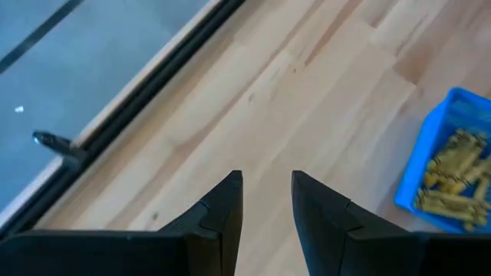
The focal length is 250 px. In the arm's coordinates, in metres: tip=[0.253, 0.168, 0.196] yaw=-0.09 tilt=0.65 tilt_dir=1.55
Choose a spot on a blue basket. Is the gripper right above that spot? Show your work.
Blue basket: pixel (462, 112)
Where the gripper would land: (265, 205)
Error right in the image ≈ 0.238 m
Error up in the image ≈ 0.104 m
Image right, in the arm's axes = (cos(yaw), sin(yaw)) = (cos(-0.09), sin(-0.09)) = (0.996, -0.090)
Image up, in the arm's axes = (-sin(yaw), cos(yaw)) = (0.090, 0.996)
Move = error right × image right + error up × image up = 0.238 × (0.996, -0.090) + 0.104 × (0.090, 0.996) = (0.246, 0.082) m
Target = tip + move = (0.253, 0.168) + (0.246, 0.082) = (0.499, 0.250) m
Distance to move = √(0.246² + 0.082²) = 0.259 m
Lined up (within 0.02 m)? 0.259 ≥ 0.02, so no
